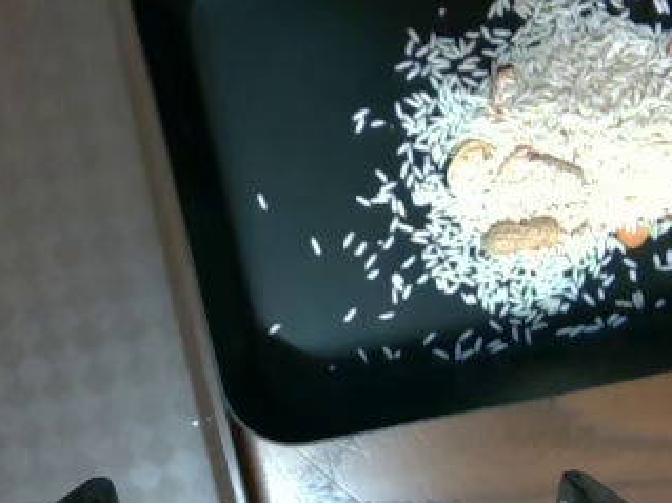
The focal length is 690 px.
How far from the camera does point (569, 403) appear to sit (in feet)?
0.907

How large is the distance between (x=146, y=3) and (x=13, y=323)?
0.140m

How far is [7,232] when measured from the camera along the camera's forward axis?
27.9 cm

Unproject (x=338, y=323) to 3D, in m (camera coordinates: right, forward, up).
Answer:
(0.001, 0.275, -0.029)

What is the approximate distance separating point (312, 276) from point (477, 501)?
0.380ft

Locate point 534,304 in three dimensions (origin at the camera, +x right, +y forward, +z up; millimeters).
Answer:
(78, 272, -21)

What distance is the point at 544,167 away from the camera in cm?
26.6

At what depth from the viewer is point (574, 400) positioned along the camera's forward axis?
0.276 metres

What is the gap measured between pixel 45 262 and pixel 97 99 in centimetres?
6.9

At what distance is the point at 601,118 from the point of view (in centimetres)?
26.4

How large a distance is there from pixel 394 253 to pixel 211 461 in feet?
0.377

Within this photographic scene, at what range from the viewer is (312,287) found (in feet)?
0.902

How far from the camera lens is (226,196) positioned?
10.76 inches

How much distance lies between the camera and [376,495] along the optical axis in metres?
0.281

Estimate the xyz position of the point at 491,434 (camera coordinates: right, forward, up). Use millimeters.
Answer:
(64, 278, -75)

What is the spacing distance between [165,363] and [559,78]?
192 mm

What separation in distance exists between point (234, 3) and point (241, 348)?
0.443 feet

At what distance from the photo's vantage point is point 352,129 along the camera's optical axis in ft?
0.888
